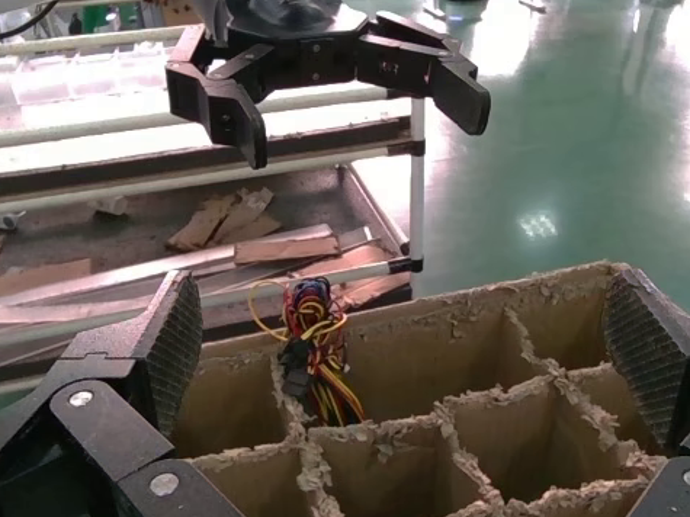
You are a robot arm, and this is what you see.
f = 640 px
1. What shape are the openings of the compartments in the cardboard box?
roughly rectangular
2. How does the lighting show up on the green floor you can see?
as bright, glaring reflections
3. whats closer to the camera point 636,169 or point 275,148
point 275,148
4. I need to know which is nearer the camera, point 400,324 or the tube-frame rack at pixel 100,189.
point 400,324
5. From the viewpoint of this shot, is point 29,93 under 300 cm away? Write 1 for yes and 0 for no.
1
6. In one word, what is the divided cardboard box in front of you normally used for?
storage
